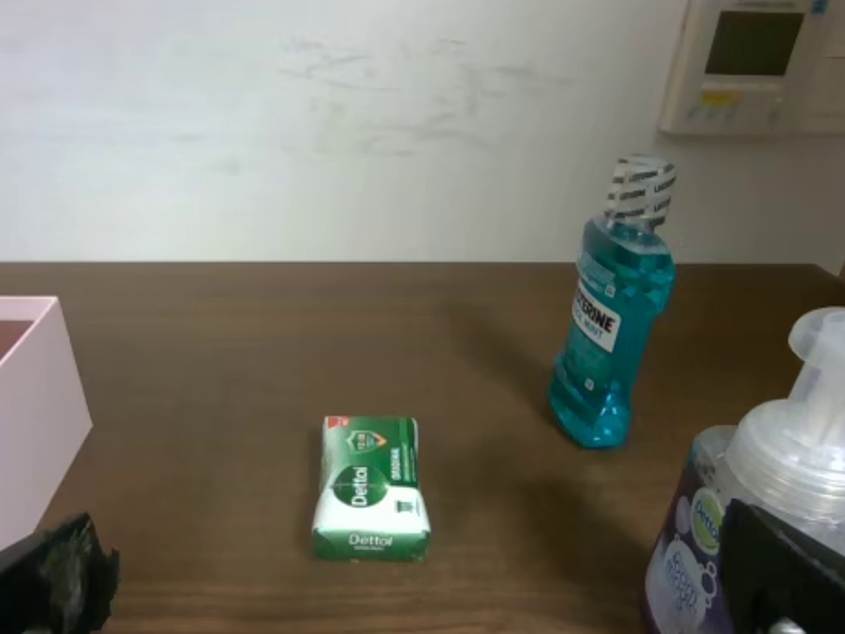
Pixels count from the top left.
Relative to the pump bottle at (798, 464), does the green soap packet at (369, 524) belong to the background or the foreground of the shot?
The background.
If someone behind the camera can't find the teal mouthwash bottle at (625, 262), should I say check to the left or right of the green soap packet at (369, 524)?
Right.
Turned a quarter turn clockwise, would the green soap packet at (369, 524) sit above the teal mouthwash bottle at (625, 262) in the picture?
Yes.
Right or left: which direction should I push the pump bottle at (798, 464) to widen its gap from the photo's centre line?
Right.
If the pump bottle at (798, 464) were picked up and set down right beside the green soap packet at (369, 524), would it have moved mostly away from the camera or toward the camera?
Away from the camera.
